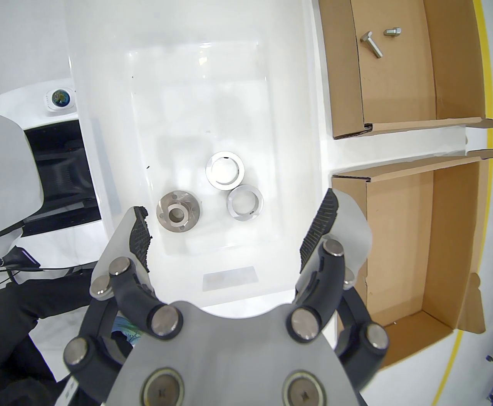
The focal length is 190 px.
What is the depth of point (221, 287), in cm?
19.4
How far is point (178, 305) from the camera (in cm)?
6.2
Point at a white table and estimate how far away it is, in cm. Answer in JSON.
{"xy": [398, 148], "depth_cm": 27.8}
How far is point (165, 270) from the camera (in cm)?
26.2
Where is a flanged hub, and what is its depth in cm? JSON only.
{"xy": [192, 210], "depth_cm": 24.4}
